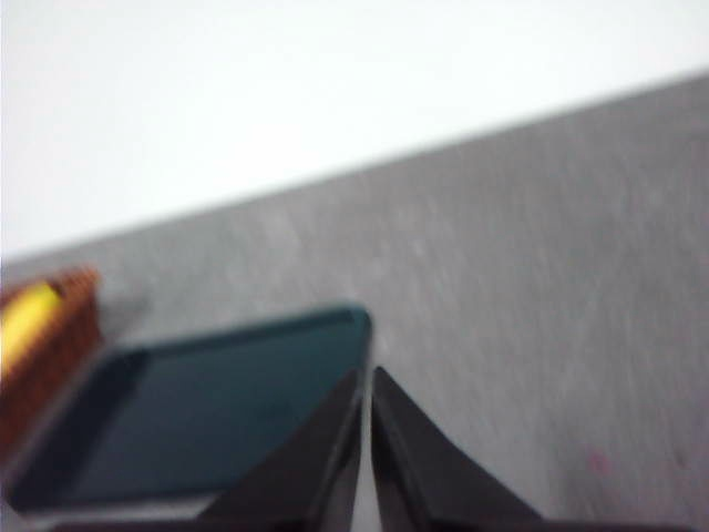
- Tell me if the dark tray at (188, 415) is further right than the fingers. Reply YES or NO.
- NO
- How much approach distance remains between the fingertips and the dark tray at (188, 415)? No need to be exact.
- 0.21 metres
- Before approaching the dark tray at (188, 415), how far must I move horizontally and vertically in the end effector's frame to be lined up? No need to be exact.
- left: 0.13 metres, then down: 0.17 metres
